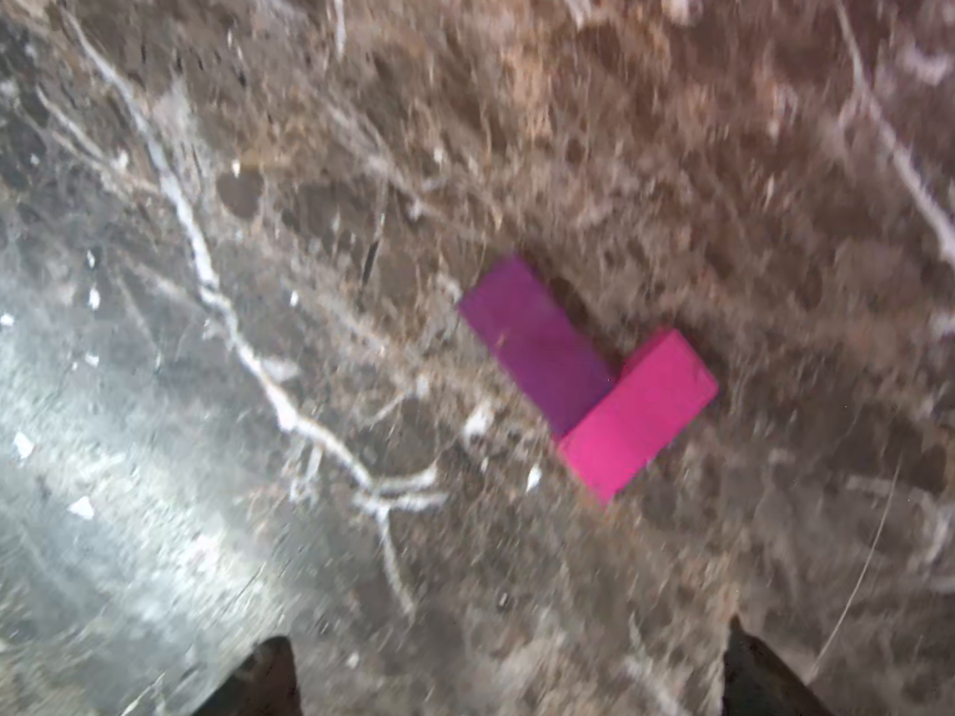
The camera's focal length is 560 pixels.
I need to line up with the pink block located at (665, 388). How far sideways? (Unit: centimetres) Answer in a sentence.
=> The TCP must translate sideways to align with the pink block located at (665, 388), by 5.8 centimetres right.
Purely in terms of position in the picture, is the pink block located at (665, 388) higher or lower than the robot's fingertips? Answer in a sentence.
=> In the picture, the pink block located at (665, 388) appears higher than the robot's fingertips.
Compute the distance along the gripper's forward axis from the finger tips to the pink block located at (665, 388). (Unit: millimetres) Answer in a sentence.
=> In the gripper's forward direction, the gap from the tips to the pink block located at (665, 388) measures 118 millimetres.
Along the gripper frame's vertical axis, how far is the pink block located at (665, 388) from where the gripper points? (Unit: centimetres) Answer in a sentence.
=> The up/down offset of the pink block located at (665, 388) from the tool axis, in gripper coordinates, is 2.1 centimetres down.
